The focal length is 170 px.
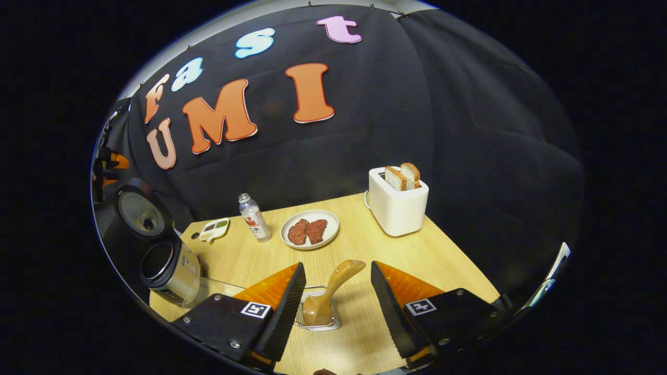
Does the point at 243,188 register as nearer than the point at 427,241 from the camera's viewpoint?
No

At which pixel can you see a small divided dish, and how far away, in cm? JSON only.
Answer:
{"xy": [215, 229], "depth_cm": 59.8}

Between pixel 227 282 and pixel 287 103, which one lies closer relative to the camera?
pixel 227 282

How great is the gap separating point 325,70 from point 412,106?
416 millimetres

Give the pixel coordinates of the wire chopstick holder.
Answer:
[319,312]

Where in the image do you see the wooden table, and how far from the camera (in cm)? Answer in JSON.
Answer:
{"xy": [365, 244], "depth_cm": 44.4}

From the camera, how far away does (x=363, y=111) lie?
0.604 m

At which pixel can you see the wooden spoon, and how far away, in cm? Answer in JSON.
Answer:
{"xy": [341, 276], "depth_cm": 18.3}

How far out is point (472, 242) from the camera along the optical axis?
528mm

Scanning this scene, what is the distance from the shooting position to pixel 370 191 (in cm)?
55.4

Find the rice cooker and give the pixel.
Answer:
(172,270)

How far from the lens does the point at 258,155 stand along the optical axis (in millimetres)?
638

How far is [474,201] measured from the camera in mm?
521

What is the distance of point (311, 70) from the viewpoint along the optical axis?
49.4 centimetres

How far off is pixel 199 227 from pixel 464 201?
1.309m

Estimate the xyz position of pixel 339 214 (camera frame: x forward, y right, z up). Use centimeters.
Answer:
(61.1, 1.9, -10.3)

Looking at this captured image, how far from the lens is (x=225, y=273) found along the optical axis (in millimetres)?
376

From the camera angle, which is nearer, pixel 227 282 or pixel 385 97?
pixel 227 282

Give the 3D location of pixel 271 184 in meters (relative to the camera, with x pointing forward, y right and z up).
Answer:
(0.705, -0.278, 0.028)

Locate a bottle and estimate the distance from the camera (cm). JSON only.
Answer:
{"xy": [255, 217], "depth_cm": 48.1}

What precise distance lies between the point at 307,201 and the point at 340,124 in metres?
0.411

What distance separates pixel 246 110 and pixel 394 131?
2.069ft

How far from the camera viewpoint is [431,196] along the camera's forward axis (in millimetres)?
768
